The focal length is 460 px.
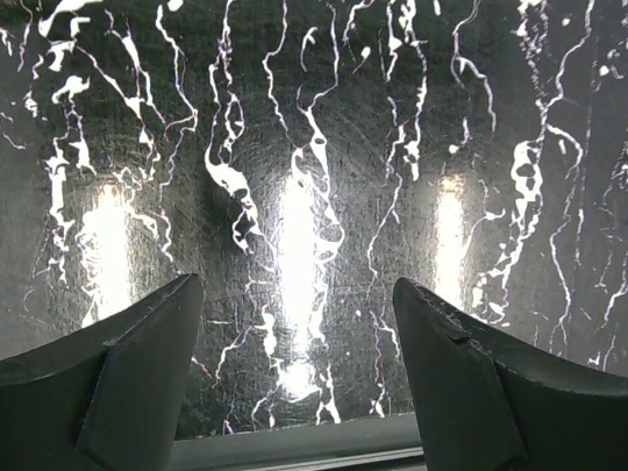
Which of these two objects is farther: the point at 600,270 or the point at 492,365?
the point at 600,270

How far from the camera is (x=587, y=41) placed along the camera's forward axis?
33.4 centimetres

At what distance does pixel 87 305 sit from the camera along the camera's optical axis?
0.904 feet

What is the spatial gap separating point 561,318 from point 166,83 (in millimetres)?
338

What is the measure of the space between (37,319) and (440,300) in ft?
0.825

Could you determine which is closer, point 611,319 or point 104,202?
point 104,202

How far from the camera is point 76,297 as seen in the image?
27.3cm

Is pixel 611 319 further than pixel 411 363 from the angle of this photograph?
Yes

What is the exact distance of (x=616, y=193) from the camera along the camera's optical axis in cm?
35.9

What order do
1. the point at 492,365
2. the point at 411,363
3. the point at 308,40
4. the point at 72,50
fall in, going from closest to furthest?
the point at 492,365
the point at 411,363
the point at 72,50
the point at 308,40

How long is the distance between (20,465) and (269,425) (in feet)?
0.905

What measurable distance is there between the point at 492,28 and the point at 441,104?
0.212 feet

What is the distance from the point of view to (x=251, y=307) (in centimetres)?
30.1

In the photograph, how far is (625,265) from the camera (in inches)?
14.58

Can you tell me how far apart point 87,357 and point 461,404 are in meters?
0.072

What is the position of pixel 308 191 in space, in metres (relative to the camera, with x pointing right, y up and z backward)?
(-0.004, 0.029, -0.299)

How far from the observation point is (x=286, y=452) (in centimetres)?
32.6

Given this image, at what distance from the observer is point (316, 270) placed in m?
0.308

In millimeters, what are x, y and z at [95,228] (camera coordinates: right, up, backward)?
(-132, 4, -271)

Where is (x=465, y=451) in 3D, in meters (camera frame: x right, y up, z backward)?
(0.030, -0.043, -0.090)

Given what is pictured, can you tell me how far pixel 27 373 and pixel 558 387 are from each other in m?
0.078

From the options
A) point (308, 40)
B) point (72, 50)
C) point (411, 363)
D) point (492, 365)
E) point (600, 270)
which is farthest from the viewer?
point (600, 270)

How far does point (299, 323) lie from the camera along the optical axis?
1.018ft
